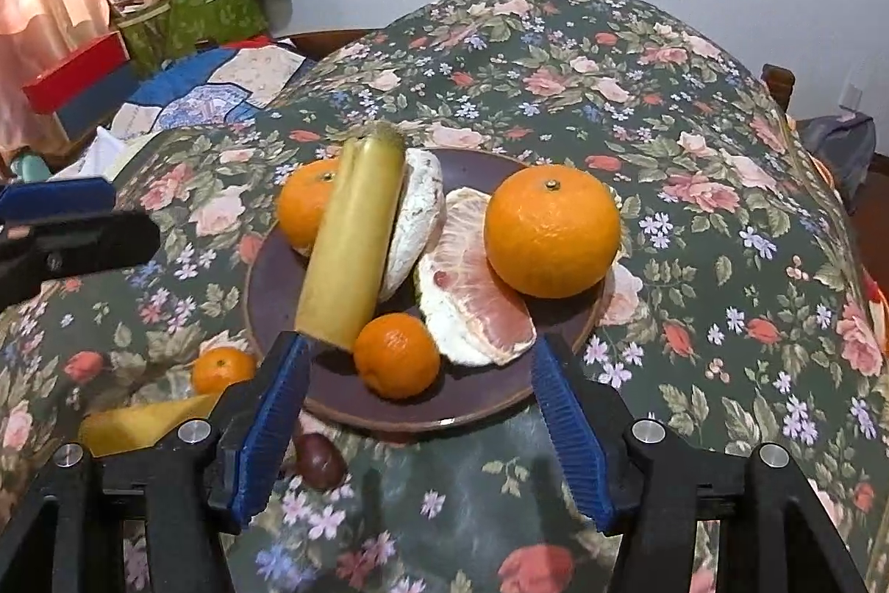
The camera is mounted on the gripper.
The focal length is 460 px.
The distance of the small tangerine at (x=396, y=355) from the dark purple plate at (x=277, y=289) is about 10.1 centimeters.
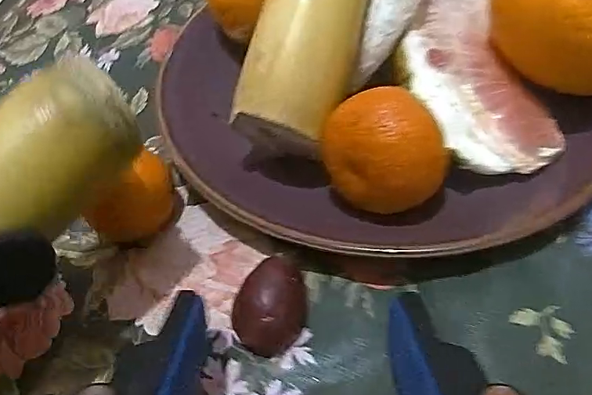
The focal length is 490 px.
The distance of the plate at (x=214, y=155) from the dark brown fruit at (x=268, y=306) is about 6.5 centimeters.
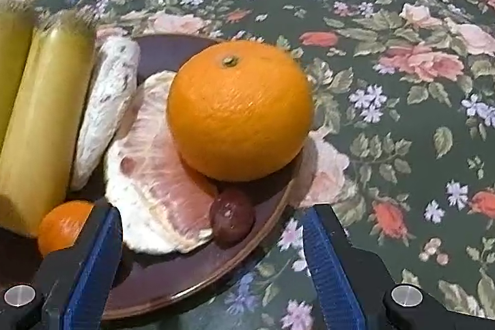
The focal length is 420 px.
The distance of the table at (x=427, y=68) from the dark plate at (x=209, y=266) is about 19.0 centimeters.
